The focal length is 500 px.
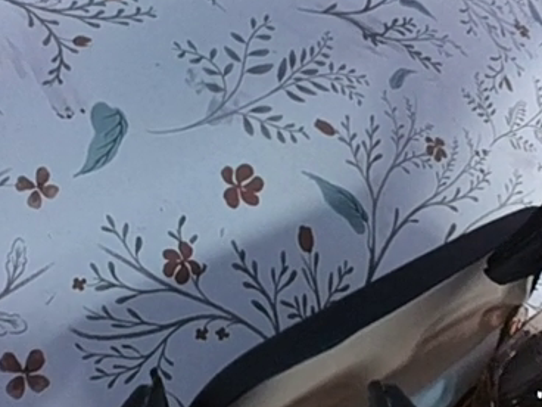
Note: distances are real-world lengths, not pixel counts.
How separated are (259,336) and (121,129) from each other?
0.264 ft

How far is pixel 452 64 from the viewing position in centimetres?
26.1

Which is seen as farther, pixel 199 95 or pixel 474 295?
pixel 199 95

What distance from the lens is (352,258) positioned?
0.598ft

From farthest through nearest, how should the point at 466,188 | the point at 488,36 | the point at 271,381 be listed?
the point at 488,36 > the point at 466,188 > the point at 271,381

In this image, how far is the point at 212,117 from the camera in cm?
17.7

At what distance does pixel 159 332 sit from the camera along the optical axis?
0.466ft

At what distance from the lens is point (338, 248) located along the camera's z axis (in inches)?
7.11

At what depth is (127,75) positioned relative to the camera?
167 mm

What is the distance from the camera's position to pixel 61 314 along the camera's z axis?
131 millimetres

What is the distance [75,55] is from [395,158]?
135mm

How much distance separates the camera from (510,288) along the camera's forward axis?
0.15 metres

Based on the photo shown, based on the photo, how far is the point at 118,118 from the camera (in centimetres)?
16.0

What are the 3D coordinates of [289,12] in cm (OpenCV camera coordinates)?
(0.8, -8.6, 21.5)

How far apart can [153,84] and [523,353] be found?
159 mm

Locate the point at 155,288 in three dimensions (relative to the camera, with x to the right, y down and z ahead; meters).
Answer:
(-0.034, 0.026, 0.146)

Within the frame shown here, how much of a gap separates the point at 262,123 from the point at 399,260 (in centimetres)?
7.5

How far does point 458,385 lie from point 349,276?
0.183 ft

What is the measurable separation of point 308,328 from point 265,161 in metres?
0.08

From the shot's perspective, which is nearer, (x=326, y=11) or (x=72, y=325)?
(x=72, y=325)

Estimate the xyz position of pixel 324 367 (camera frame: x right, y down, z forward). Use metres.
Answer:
(0.012, 0.036, 0.107)

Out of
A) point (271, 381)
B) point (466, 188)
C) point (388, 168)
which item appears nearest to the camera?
point (271, 381)

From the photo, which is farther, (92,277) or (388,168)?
(388,168)
